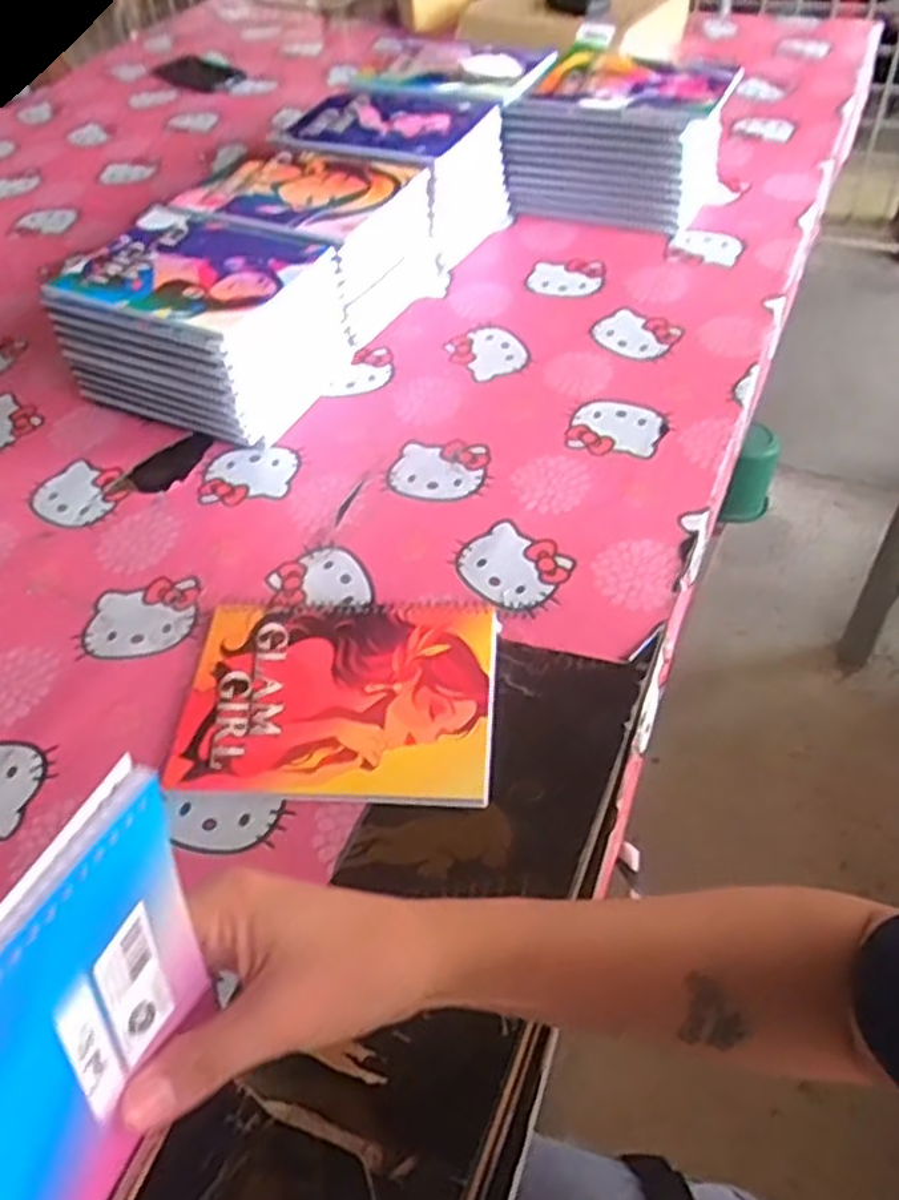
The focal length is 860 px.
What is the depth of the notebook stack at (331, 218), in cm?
84.4
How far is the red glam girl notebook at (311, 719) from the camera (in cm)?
55.4
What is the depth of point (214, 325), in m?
0.697
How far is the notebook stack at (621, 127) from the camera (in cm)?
92.8
